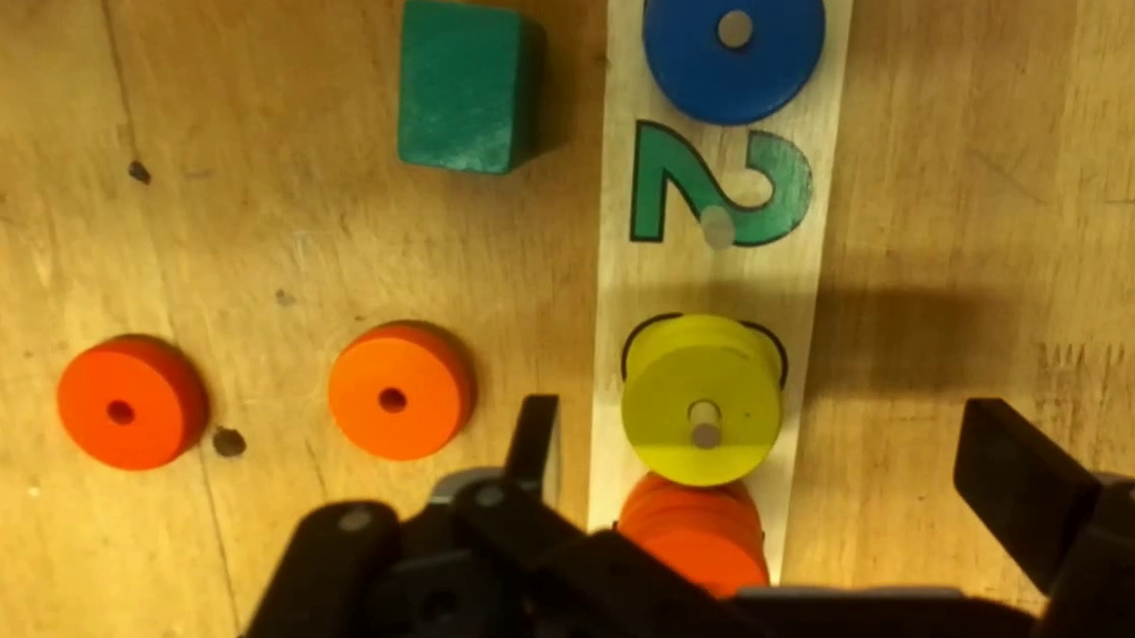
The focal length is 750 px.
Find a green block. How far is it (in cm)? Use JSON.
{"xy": [456, 90], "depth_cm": 14.8}
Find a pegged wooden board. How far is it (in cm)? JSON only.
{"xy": [701, 284], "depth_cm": 19.1}
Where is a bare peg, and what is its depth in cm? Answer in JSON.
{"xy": [718, 228], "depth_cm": 18.5}
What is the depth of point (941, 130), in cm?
17.8
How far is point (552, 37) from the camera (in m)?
0.176
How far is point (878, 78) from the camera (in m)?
0.175
